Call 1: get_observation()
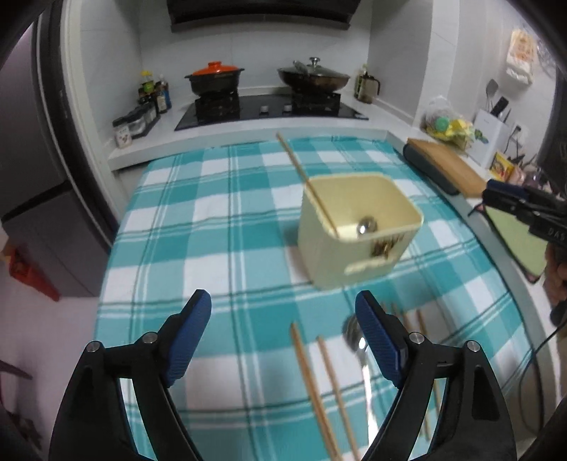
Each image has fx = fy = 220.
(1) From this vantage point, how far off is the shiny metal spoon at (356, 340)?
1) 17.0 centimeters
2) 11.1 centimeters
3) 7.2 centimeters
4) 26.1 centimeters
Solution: 4
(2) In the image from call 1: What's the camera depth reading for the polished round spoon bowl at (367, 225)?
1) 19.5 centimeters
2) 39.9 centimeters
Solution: 2
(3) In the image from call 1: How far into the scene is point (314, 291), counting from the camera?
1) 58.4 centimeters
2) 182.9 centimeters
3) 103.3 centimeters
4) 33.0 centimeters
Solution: 4
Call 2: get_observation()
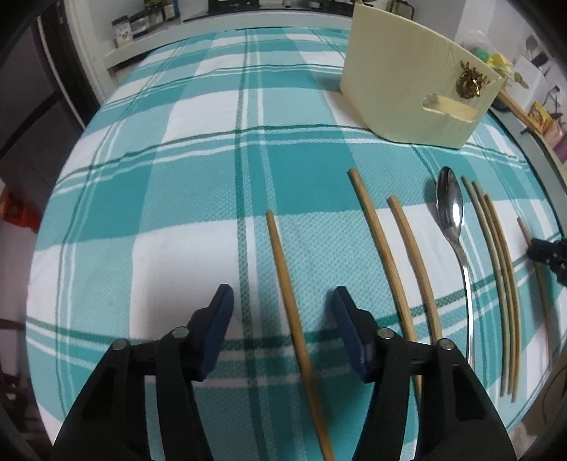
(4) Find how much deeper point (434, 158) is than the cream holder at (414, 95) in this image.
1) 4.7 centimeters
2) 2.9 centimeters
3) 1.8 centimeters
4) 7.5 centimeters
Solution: 1
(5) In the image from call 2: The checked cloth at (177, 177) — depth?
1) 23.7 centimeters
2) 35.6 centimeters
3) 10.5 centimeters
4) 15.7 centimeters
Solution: 4
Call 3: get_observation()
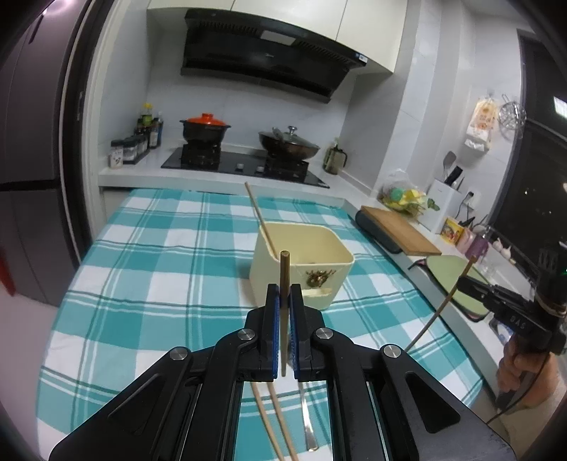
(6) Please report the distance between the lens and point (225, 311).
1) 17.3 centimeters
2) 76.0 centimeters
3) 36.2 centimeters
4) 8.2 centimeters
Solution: 3
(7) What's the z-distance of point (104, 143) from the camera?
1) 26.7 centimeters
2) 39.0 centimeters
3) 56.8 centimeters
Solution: 3
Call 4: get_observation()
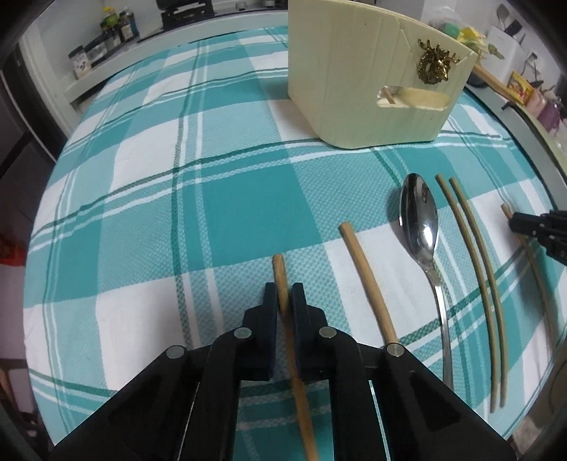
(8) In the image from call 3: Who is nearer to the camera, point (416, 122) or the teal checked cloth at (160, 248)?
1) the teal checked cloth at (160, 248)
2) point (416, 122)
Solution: 1
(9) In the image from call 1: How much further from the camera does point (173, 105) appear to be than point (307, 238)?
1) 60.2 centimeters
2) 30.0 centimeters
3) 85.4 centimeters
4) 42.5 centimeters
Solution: 1
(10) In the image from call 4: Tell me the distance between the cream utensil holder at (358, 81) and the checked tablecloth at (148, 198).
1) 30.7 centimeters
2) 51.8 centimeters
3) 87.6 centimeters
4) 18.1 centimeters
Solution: 4
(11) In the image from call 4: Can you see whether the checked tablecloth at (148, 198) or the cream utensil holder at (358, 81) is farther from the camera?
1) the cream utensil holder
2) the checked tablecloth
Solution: 2
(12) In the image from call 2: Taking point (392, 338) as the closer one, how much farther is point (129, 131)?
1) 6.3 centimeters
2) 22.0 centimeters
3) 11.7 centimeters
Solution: 3
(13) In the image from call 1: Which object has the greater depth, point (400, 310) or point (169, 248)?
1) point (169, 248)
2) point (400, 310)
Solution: 1
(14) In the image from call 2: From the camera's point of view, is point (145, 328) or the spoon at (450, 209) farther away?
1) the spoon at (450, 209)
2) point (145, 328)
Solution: 1
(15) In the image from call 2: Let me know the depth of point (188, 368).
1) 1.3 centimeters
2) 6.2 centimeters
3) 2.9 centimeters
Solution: 2
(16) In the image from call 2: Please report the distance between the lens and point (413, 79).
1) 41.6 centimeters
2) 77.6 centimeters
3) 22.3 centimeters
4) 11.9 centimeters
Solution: 4
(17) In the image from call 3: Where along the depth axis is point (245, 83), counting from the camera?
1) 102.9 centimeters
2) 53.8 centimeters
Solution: 1
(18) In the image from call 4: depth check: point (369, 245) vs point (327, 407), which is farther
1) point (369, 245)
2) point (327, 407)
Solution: 1
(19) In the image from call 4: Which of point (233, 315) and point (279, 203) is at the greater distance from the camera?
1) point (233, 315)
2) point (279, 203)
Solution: 2
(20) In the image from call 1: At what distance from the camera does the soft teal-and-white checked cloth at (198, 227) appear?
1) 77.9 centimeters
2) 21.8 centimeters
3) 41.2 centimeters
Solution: 3
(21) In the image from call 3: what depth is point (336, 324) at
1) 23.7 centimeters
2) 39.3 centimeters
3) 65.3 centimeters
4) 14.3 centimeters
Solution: 2
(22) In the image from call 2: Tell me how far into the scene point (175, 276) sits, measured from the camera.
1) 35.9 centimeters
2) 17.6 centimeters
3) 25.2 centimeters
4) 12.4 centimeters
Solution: 4
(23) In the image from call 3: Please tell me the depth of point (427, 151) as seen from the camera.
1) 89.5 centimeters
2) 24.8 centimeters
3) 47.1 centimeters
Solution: 1
